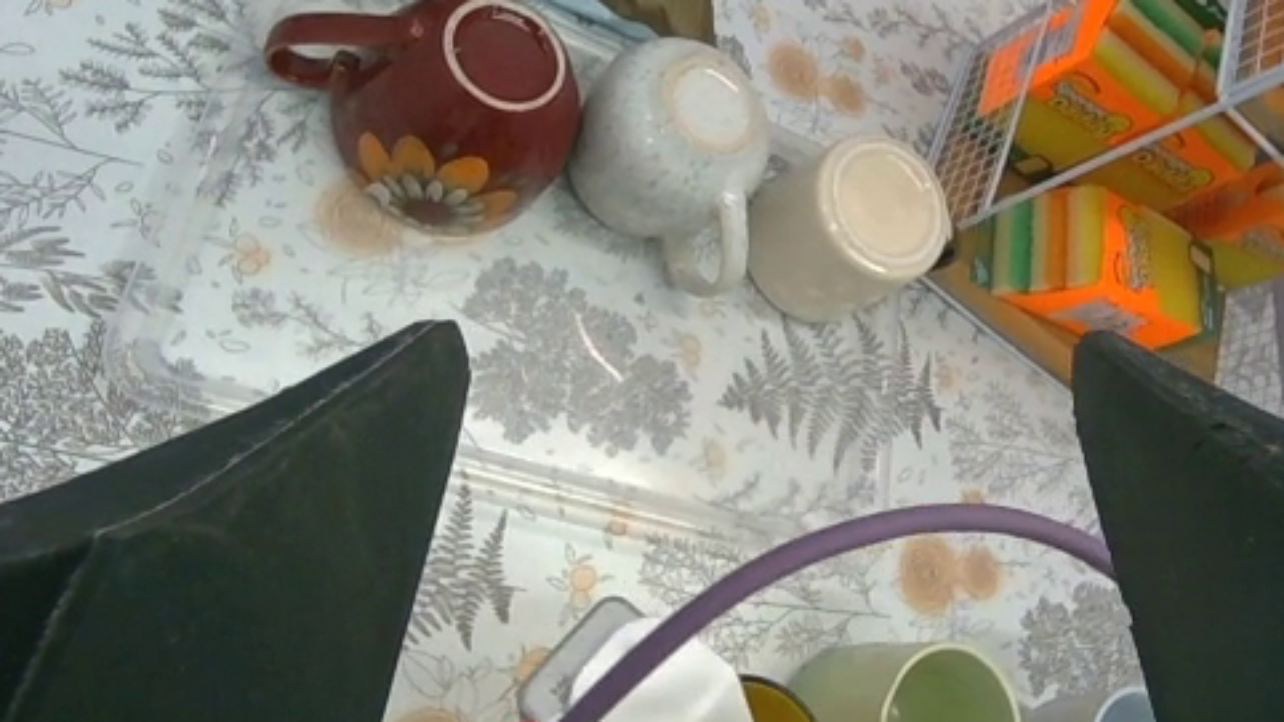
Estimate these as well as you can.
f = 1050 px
In standard pixel coordinates, does the red mug seen at <448, 97> have a smaller x-coordinate than the white speckled mug seen at <669, 134>? Format: JSON
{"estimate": "yes"}
If the wrist rolled 180 degrees so the camera is upside down, would the red mug seen at <448, 97> show up to the left or right of the white speckled mug seen at <669, 134>? Format: JSON
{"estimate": "right"}
Were the photo printed and hung upside down on a wall, which of the cream mug seen at <851, 227> or the red mug seen at <448, 97> would be seen nearer the floor? Format: JSON
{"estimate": "the red mug"}
